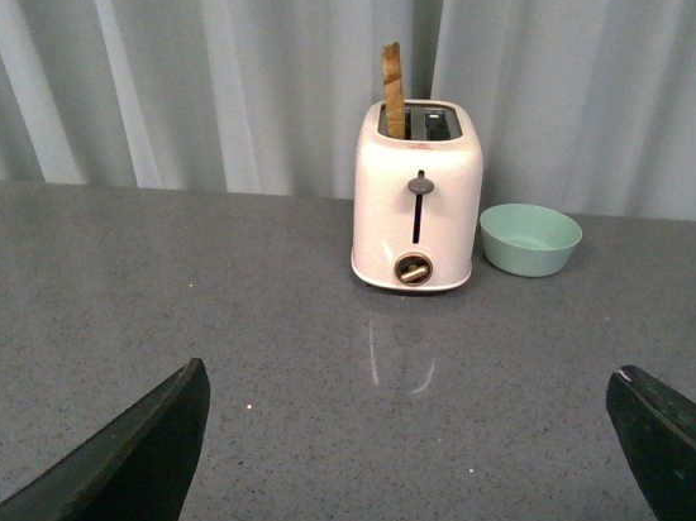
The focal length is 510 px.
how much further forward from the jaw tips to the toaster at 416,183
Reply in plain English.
In the pointing direction, the distance still to close between the jaws and the toaster at 416,183 is 14.1 in.
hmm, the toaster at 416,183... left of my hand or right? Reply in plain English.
The lateral correction needed for the toaster at 416,183 is to the right.
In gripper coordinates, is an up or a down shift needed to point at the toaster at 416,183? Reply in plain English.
In the end effector's frame, the vertical direction toward the toaster at 416,183 is down.
